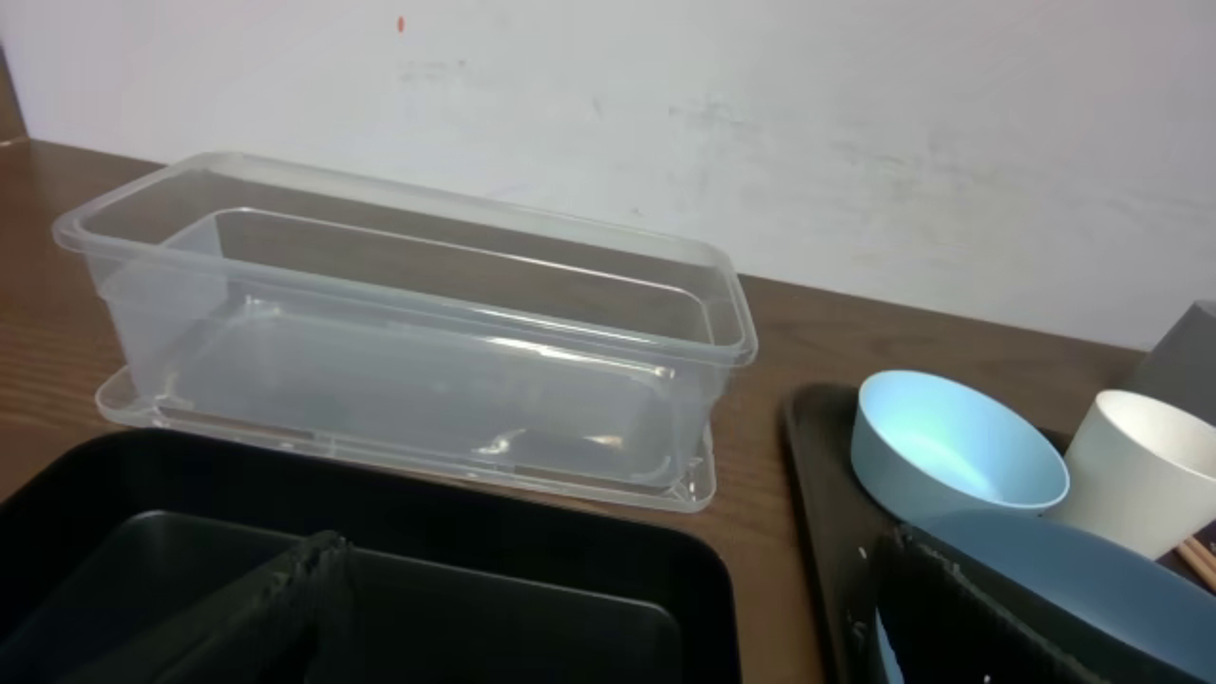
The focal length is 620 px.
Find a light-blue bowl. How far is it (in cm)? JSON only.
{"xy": [950, 447], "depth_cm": 40.9}
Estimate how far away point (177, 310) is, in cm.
27.9
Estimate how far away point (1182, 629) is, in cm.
28.1
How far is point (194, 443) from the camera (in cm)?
26.0
